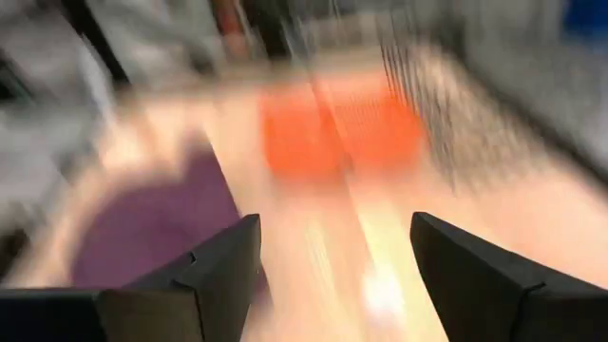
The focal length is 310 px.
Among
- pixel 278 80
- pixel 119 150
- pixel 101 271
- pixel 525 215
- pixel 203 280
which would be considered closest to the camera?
pixel 203 280

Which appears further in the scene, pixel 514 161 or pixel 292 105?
pixel 292 105

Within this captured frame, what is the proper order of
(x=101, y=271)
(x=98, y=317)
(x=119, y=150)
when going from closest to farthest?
(x=98, y=317) < (x=101, y=271) < (x=119, y=150)

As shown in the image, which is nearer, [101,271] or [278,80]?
[101,271]

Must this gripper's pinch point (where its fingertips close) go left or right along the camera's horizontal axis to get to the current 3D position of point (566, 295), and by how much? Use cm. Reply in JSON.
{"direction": "right", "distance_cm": 3.4}

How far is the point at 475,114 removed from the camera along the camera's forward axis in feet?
1.519

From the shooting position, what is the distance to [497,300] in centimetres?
6.4

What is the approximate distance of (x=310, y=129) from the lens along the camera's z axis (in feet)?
1.576

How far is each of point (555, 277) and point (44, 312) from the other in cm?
8.5

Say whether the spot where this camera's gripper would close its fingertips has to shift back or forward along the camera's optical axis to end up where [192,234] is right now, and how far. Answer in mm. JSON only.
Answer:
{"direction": "forward", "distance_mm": 176}

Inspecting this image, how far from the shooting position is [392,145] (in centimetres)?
43.4

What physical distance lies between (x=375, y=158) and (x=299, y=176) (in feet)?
0.352

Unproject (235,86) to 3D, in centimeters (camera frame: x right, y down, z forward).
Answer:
(-13.7, -16.6, 59.5)

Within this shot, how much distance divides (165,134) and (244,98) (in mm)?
151

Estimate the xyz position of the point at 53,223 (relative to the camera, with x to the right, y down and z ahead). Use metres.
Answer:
(-0.335, 0.068, 0.403)

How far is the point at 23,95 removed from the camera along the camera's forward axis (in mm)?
653

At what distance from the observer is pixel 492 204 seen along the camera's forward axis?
35.1 centimetres

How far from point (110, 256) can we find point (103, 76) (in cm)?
53.6

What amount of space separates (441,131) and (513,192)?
12.9 cm

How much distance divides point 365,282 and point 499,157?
251 millimetres

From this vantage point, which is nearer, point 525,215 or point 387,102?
point 525,215

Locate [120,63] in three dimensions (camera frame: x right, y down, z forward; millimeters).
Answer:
(-423, -249, 693)

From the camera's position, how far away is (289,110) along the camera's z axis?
0.520 metres

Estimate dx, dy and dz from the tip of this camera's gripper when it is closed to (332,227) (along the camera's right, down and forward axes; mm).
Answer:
(21, 45, 244)

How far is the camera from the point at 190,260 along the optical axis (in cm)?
6.9

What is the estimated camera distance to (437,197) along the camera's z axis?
14.42 inches

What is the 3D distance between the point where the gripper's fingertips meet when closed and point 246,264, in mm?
36
